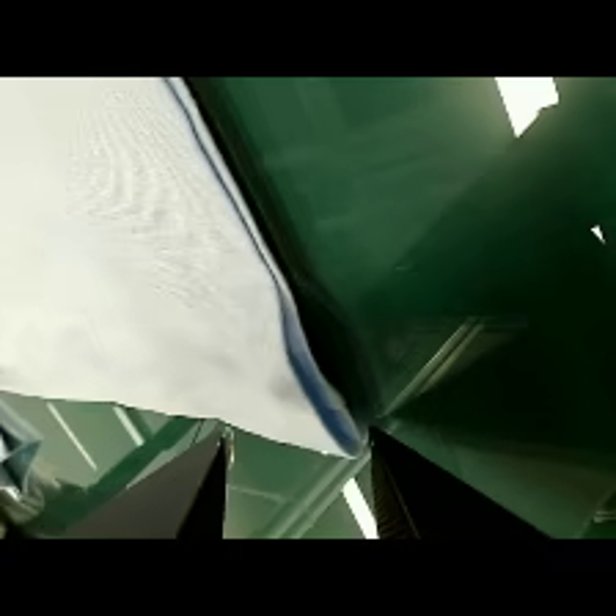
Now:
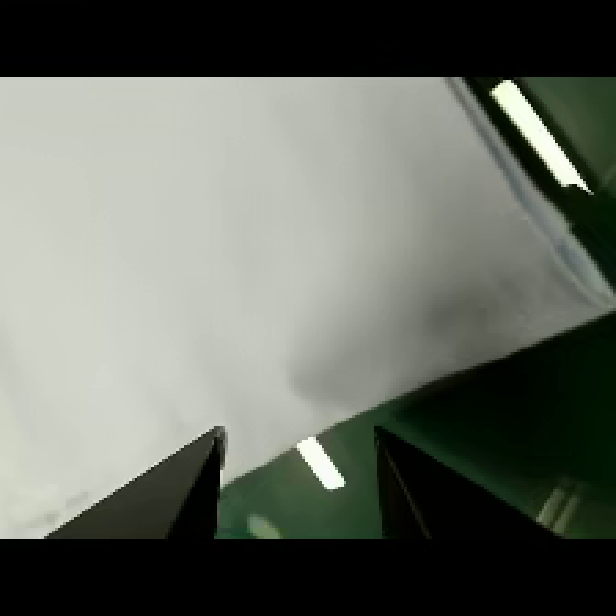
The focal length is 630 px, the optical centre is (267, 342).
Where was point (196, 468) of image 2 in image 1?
on the gripper
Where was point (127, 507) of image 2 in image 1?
on the gripper
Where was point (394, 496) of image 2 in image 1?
on the gripper
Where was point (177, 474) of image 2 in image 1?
on the gripper
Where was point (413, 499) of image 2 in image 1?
on the gripper
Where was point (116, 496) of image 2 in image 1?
on the gripper
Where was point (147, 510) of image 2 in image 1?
on the gripper
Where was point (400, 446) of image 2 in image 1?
on the gripper
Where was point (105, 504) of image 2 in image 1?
on the gripper
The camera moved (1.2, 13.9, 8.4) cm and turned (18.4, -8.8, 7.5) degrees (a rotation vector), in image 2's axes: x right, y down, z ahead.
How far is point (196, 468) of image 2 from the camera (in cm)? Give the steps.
In image 1: it moves with the camera, so can't triangulate
Depth by eye ~ 16.5 cm
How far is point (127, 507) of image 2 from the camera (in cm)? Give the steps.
In image 1: it moves with the camera, so can't triangulate
Depth by eye ~ 14.1 cm
